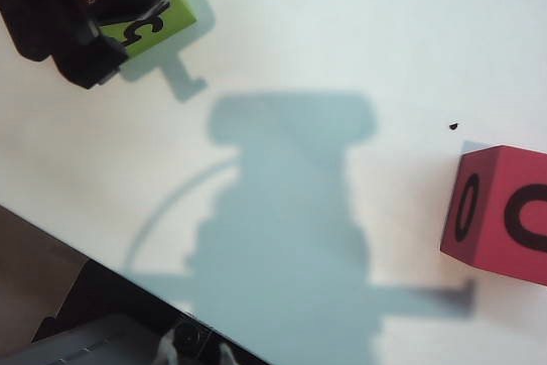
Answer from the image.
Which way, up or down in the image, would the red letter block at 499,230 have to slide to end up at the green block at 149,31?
Up
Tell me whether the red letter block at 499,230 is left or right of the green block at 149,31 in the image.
Right
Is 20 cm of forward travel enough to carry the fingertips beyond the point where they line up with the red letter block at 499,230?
Yep
